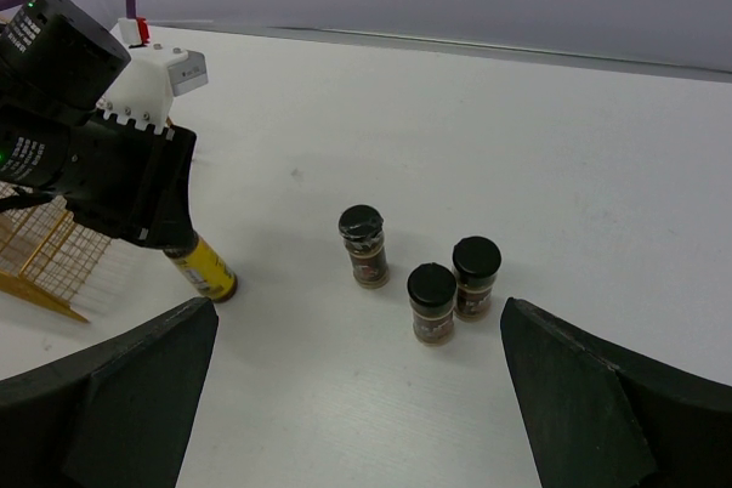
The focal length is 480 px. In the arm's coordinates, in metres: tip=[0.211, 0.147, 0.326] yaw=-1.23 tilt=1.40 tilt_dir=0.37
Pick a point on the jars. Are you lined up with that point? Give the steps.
Jars: at (366, 247)
Where the gripper would land, going straight down: (413, 450)
Error right in the image ≈ -0.030 m
Error up in the image ≈ 0.166 m
Image right, in the arm's axes = (cos(yaw), sin(yaw)) = (cos(-1.23), sin(-1.23)) = (0.334, -0.942)
Image up, in the arm's axes = (-sin(yaw), cos(yaw)) = (0.942, 0.334)
Move = error right · image right + error up · image up = -0.030 · (0.334, -0.942) + 0.166 · (0.942, 0.334) = (0.146, 0.084) m
New position = tip + move = (0.211, 0.147) + (0.146, 0.084) = (0.357, 0.231) m
Length of the move = √(0.146² + 0.084²) = 0.168 m
Lined up (within 0.02 m)? 0.168 ≥ 0.02, so no
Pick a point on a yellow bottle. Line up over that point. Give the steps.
Yellow bottle: at (204, 270)
Where the gripper would land, going straight down: (413, 450)
Error right in the image ≈ -0.197 m
Error up in the image ≈ 0.162 m
Image right, in the arm's axes = (cos(yaw), sin(yaw)) = (cos(-1.23), sin(-1.23)) = (0.334, -0.942)
Image up, in the arm's axes = (-sin(yaw), cos(yaw)) = (0.942, 0.334)
Move = error right · image right + error up · image up = -0.197 · (0.334, -0.942) + 0.162 · (0.942, 0.334) = (0.087, 0.240) m
New position = tip + move = (0.211, 0.147) + (0.087, 0.240) = (0.298, 0.387) m
Length of the move = √(0.087² + 0.240²) = 0.255 m
Lined up already (within 0.02 m)? 0.255 ≥ 0.02, so no
